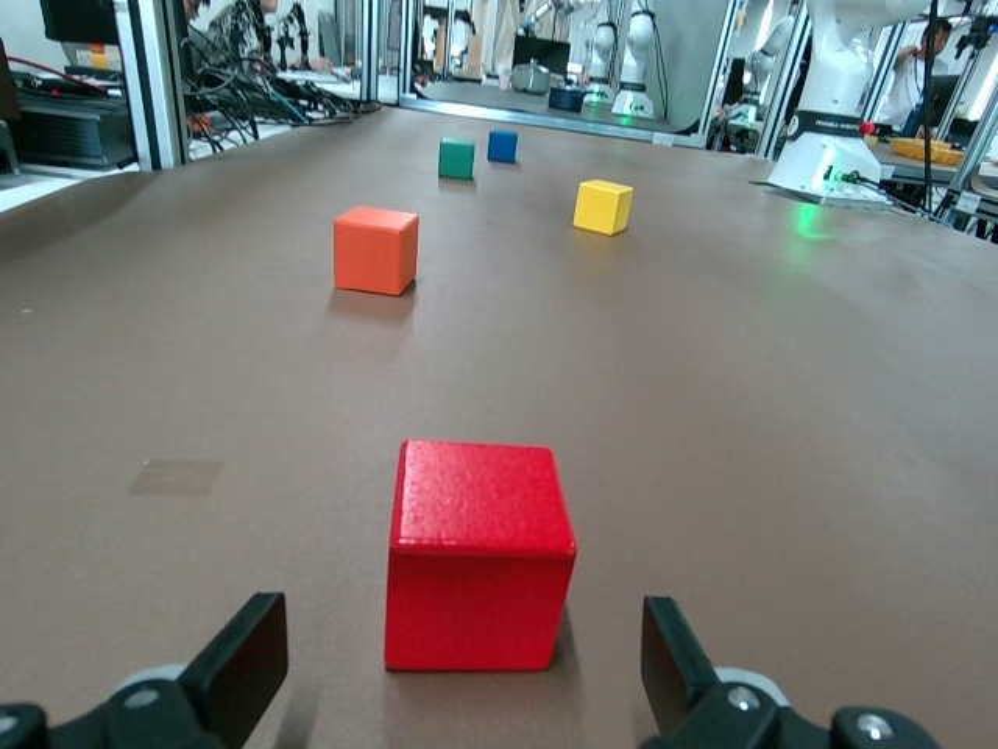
> What would you say the width of the yellow cube near [601, 206] is, in metres? Leave out the unit.
0.061
> I'm wondering whether the block near [484, 539] is less wide than 0.02 m.
no
> Please give distance of the green cube near [456, 152] from the yellow cube near [601, 206]. Answer in metres. Leave out the unit.
0.300
> How far back from the lens is the green cube near [456, 152], in metres? Leave out the unit.
0.873
